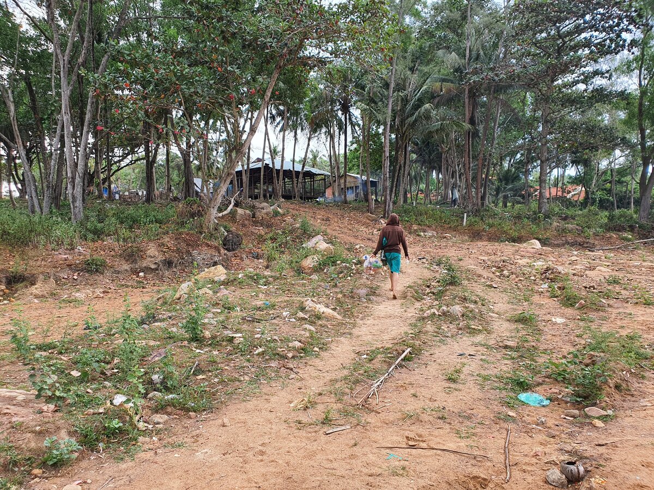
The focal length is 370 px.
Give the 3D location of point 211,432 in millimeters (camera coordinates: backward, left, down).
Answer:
(-2912, 904, 1461)

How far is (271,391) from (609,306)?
5712mm

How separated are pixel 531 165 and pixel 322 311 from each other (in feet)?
127

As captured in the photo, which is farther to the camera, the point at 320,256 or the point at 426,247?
the point at 426,247

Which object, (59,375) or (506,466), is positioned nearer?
(506,466)

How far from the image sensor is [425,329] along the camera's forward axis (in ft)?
17.4

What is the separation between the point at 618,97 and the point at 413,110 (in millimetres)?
9405

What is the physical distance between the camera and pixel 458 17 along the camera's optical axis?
60.9ft

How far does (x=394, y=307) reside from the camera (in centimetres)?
657

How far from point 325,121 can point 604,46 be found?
13.6 meters

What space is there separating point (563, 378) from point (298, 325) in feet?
10.4

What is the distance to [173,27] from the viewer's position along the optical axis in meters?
12.8

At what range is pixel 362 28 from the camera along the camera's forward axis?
9406mm

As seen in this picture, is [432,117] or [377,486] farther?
[432,117]

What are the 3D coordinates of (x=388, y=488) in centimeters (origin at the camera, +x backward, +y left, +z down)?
(-219, -36, 143)

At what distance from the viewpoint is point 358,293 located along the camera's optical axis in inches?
281

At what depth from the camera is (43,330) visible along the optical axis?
486 cm

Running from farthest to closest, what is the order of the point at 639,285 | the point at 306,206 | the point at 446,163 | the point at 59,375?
the point at 446,163, the point at 306,206, the point at 639,285, the point at 59,375

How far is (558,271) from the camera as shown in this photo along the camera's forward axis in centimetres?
816

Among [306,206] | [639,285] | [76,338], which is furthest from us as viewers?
[306,206]

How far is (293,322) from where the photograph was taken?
17.5ft

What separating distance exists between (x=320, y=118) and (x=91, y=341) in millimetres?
19457

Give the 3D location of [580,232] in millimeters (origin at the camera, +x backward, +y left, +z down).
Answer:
(-15344, -10435, -527)
